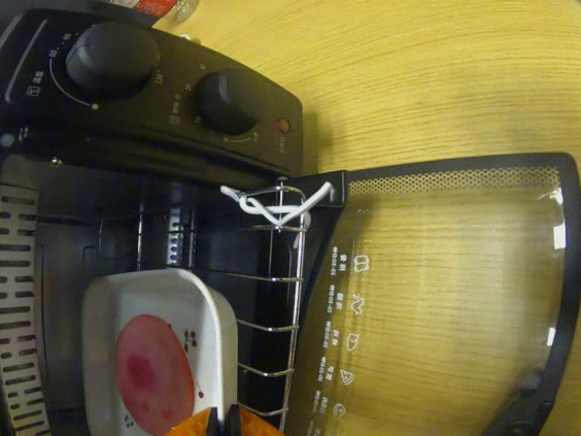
1. depth from camera for the spot at (341, 77)
Round it. Answer in a sentence.
It's roughly 0.21 m from the lens.
2. between the spot at (431, 279) and the spot at (376, 44) which is further from camera
Tell me briefly.
Looks like the spot at (376, 44).
3. Relative to the camera, is the spot at (312, 171) farther off than the spot at (354, 319)?
Yes
4. 0.1 m — is the spot at (361, 52) closer than that to the camera?
No
5. Range to the spot at (102, 337)? Round it. Answer in a sentence.
The camera is 0.19 m from the spot at (102, 337).
6. Say how far the spot at (341, 77) is from the spot at (431, 279). Round it. Tell me briefly.
Looks like 0.15 m.
